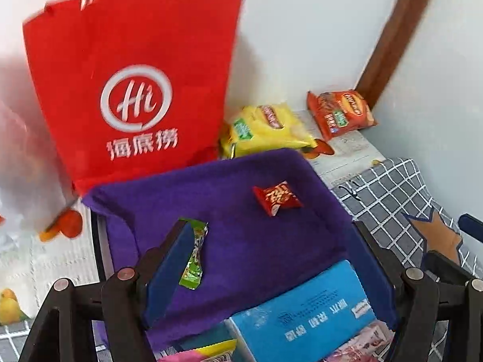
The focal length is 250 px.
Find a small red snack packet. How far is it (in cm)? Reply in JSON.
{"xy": [278, 197], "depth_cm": 35.8}
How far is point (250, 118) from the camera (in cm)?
43.7
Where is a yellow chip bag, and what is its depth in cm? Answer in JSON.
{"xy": [266, 130], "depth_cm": 43.8}
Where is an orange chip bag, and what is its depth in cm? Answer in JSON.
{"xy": [340, 114], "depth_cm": 54.9}
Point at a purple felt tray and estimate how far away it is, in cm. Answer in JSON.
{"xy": [234, 201], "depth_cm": 35.9}
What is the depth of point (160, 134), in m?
0.29
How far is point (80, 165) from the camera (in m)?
0.25
